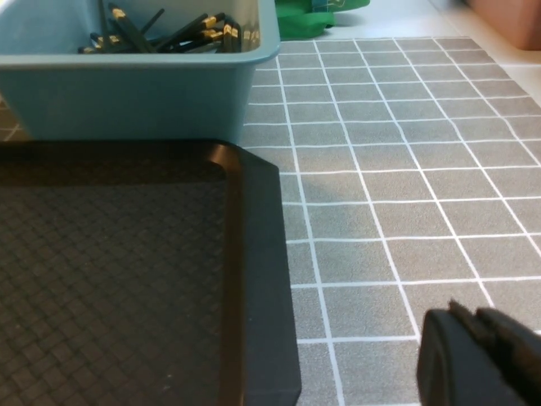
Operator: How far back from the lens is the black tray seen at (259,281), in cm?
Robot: about 28.2 cm
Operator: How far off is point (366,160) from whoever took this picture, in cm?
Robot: about 43.7 cm
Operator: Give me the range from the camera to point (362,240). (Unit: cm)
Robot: about 35.8 cm
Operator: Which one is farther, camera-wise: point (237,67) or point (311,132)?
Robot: point (311,132)
